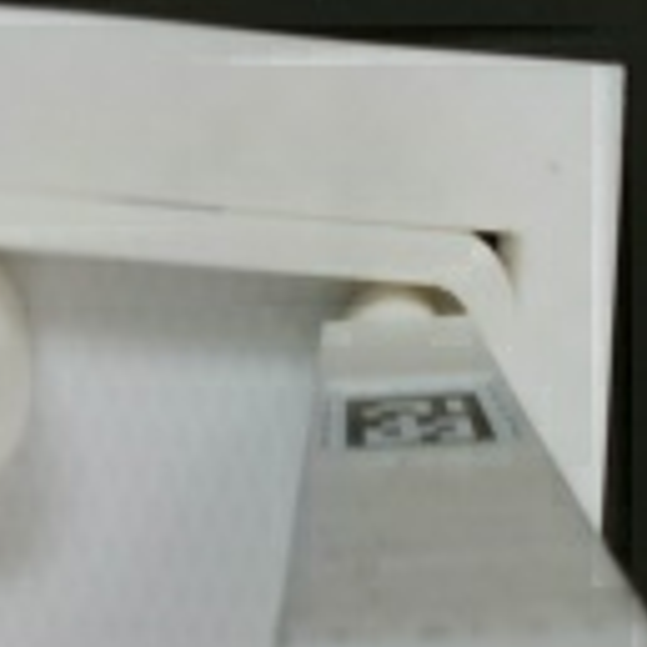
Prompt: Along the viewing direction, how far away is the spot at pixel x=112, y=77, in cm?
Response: approx. 16.4 cm

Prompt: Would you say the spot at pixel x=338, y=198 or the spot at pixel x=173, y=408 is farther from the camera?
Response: the spot at pixel x=173, y=408

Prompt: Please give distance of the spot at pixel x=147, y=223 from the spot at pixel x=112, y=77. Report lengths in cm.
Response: approx. 1.7 cm

